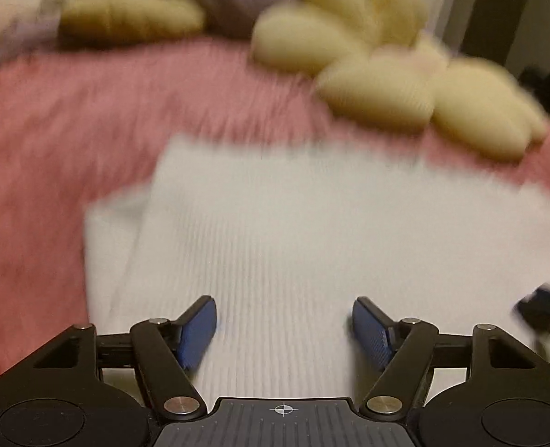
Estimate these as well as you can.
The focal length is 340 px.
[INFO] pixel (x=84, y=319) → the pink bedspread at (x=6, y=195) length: 15.2cm
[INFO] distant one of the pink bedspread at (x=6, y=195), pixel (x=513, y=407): the pink bedspread at (x=6, y=195)
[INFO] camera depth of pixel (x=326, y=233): 23.3cm
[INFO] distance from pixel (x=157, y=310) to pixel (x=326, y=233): 12.1cm
